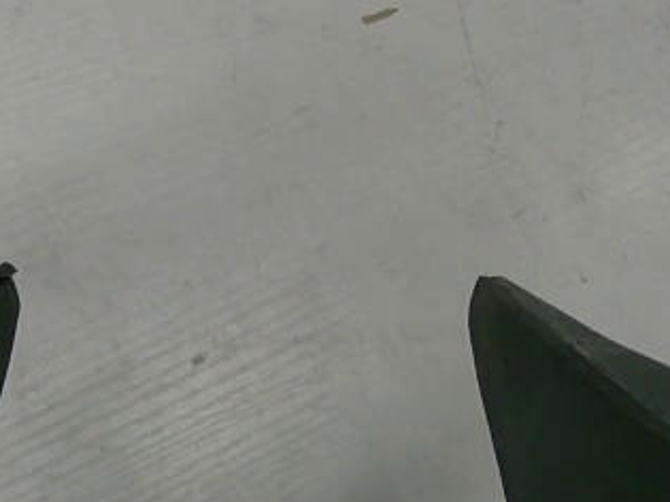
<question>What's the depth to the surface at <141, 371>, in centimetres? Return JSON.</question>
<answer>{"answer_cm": 22.5}</answer>
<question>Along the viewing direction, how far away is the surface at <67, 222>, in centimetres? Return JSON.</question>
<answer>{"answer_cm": 23.3}</answer>
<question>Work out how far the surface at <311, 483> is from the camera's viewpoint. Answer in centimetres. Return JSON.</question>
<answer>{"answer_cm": 22.2}</answer>
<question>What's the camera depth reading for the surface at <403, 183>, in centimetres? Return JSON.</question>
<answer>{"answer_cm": 25.1}</answer>
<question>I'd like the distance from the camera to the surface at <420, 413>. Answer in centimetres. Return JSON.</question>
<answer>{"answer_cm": 23.2}</answer>
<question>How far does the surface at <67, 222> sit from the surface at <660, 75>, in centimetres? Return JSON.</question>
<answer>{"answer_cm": 19.1}</answer>
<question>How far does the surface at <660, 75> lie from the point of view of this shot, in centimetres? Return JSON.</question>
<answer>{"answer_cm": 27.3}</answer>
